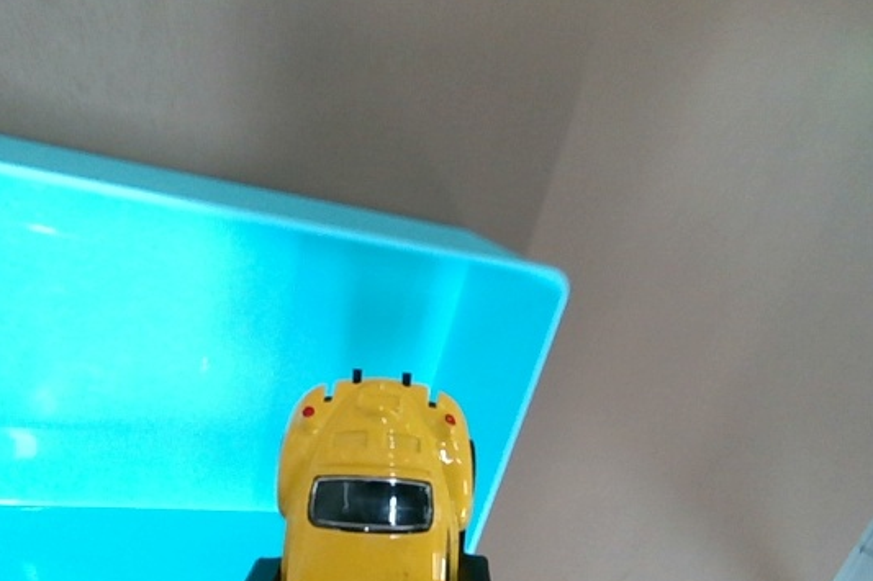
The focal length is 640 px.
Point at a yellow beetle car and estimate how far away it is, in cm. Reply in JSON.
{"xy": [372, 580], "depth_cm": 13.3}
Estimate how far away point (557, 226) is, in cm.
41.8
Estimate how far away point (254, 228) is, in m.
0.359
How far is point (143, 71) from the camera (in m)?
0.314
